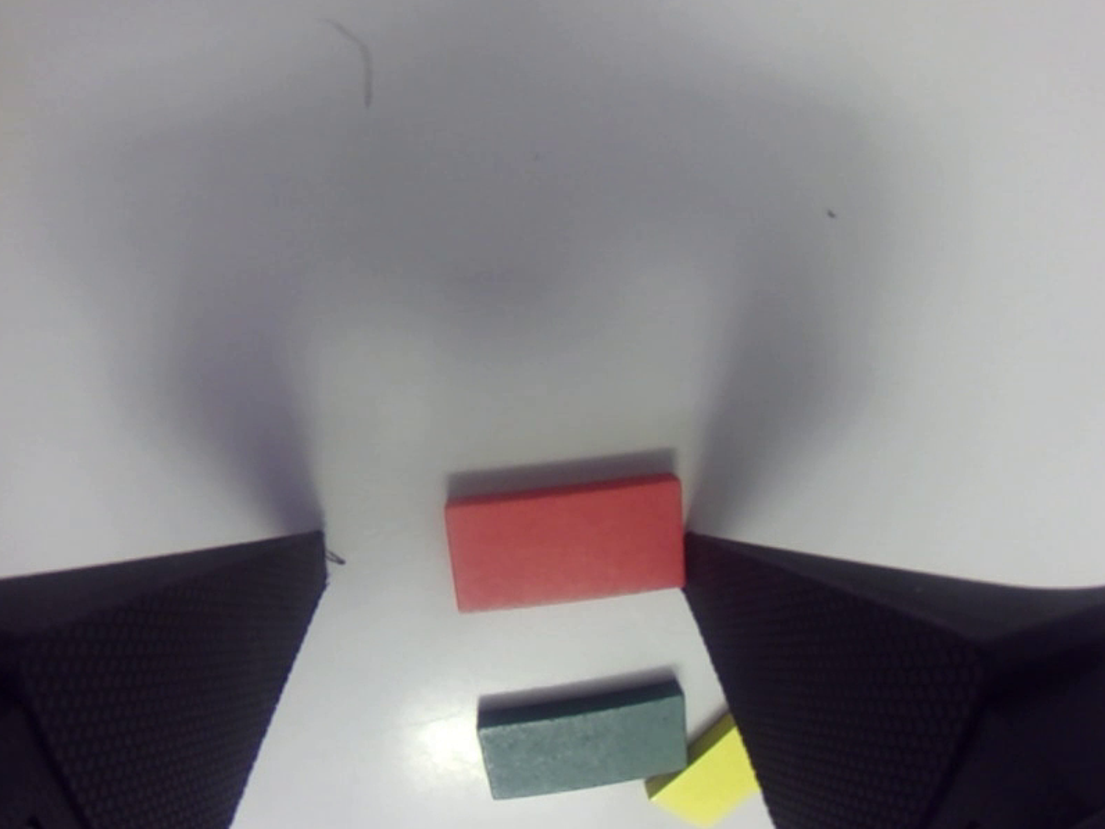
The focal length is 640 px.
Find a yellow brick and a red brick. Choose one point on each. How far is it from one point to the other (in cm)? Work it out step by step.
Yellow brick: at (707, 775), depth ~ 11.2 cm
Red brick: at (567, 540), depth ~ 10.5 cm
Difference across the image ~ 6.5 cm
Depth difference = 11.2 - 10.5 = 0.7 cm
Straight-line distance = sqrt(difference across the image**2 + depth difference**2) = sqrt(6.5**2 + 0.7**2) = 6.5 cm
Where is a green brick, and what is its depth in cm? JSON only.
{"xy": [580, 739], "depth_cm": 11.0}
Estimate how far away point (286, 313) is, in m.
0.107
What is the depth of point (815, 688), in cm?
6.6
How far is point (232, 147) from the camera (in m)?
0.104
